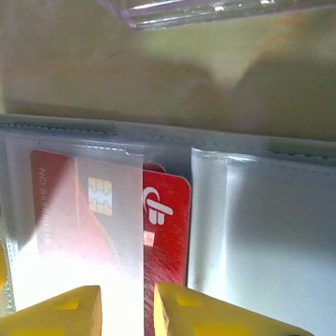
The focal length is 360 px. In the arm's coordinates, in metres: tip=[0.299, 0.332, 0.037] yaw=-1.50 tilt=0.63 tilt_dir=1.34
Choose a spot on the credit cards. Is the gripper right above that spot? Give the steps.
Credit cards: pixel (167, 223)
Going straight down, the gripper lands at: (155, 276)
Offset right in the picture ≈ 0.004 m
Offset up in the picture ≈ 0.018 m
Picture right, in the arm's axes = (cos(yaw), sin(yaw)) = (cos(-1.50), sin(-1.50)) = (0.071, -0.997)
Picture up, in the arm's axes = (-sin(yaw), cos(yaw)) = (0.997, 0.071)
Move = offset right × picture right + offset up × picture up = 0.004 × (0.071, -0.997) + 0.018 × (0.997, 0.071) = (0.018, -0.003) m
Target = tip + move = (0.299, 0.332) + (0.018, -0.003) = (0.317, 0.329) m
Length of the move = √(0.018² + (-0.003)²) = 0.018 m
Lined up (within 0.02 m)? 0.018 < 0.02, so yes
